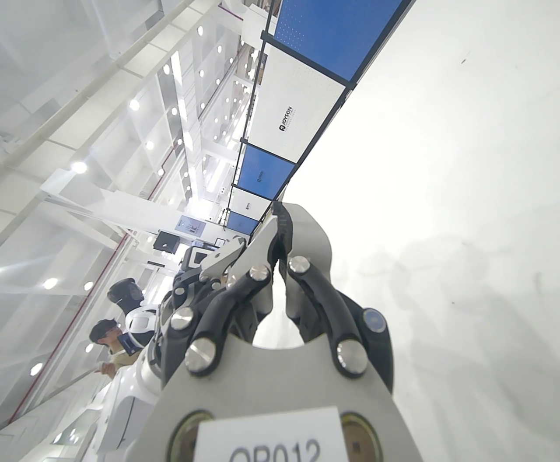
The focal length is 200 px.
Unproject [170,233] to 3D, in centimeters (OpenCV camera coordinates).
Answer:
(-229.3, 30.4, 361.6)

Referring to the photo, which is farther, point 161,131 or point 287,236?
point 161,131

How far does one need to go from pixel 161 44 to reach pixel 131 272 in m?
4.87

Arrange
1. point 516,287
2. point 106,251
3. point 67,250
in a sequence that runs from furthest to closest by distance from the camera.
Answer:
point 106,251 > point 67,250 > point 516,287

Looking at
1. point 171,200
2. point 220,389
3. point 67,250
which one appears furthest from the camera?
point 171,200

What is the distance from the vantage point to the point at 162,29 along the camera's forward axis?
152.97 inches

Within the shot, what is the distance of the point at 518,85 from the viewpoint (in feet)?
0.37

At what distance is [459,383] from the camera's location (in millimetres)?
94

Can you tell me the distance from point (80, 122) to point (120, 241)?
2.57m

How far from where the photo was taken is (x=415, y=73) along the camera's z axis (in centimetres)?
21.7

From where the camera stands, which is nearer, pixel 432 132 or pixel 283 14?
pixel 432 132

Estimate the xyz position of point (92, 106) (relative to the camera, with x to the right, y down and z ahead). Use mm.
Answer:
(-3358, -1852, 3250)

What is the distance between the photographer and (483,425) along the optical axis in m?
0.08

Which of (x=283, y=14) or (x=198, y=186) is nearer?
(x=283, y=14)

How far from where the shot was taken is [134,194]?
4.41 metres

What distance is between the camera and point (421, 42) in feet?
0.74

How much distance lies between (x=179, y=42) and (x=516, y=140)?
570.5 centimetres

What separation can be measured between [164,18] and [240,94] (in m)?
2.17

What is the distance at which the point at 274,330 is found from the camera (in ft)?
1.16

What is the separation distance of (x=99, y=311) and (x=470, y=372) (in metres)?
6.32

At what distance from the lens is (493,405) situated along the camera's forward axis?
81 mm

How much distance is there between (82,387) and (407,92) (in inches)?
282.72

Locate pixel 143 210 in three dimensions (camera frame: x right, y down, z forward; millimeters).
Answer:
(-2785, -129, 3616)
